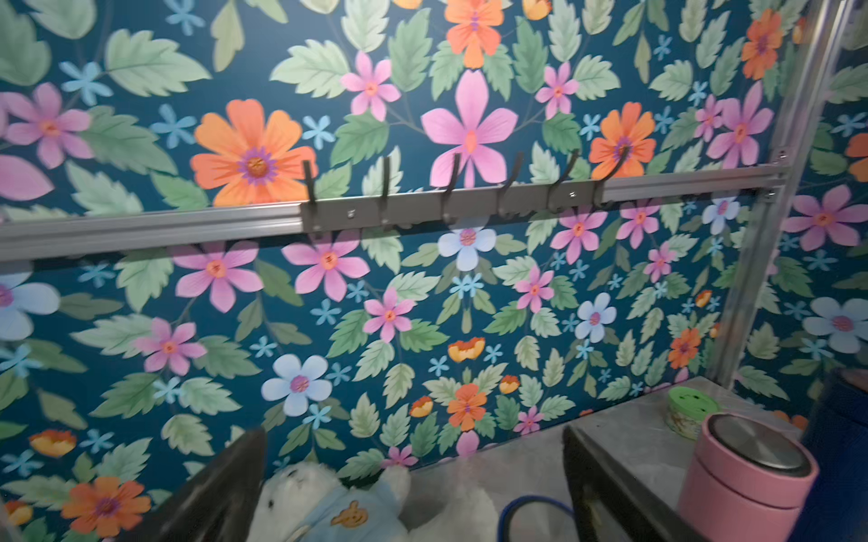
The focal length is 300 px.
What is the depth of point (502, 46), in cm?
35.8
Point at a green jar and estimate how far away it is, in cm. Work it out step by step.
Position in the image: (687, 414)
Edge pixels: (671, 428), (701, 392)
Apparent size = √((701 - 671)² + (428 - 392)²) = 47 px
Actual size ≈ 8.2 cm
Distance from the camera = focal length × actual size / apparent size = 300 × 8.2 / 47 = 52.3 cm
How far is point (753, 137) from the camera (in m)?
0.516
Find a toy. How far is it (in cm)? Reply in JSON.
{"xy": [328, 507], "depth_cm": 33.7}
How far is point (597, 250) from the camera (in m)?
0.498
